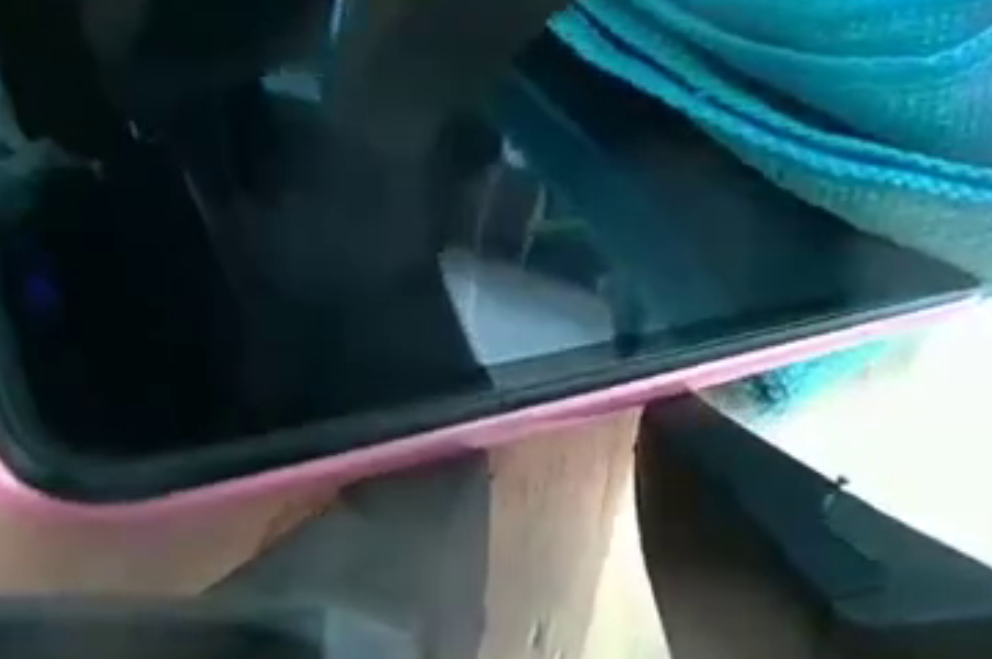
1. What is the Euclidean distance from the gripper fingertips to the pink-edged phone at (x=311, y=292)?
Approx. 1.6 in
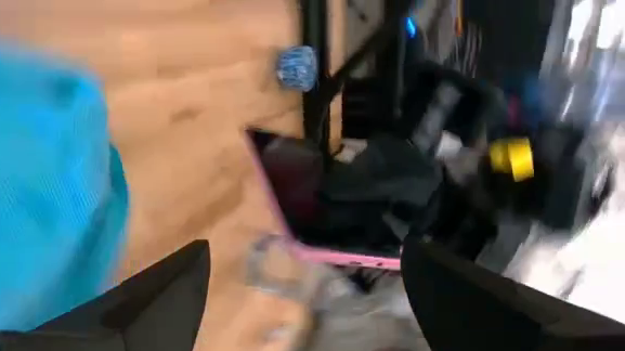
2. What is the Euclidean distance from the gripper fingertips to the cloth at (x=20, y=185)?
Approx. 6.9 in
